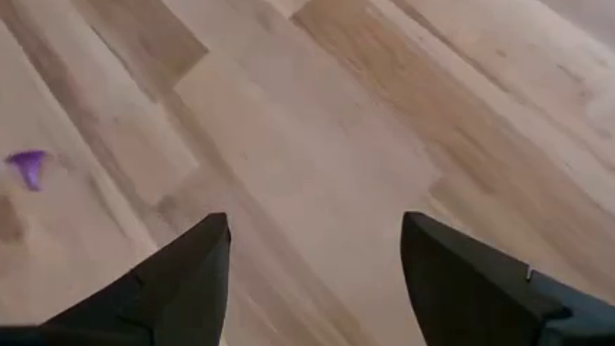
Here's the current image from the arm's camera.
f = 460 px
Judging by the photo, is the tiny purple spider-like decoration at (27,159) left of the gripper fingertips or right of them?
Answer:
left
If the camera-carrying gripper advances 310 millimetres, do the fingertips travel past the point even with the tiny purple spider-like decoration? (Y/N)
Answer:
Y
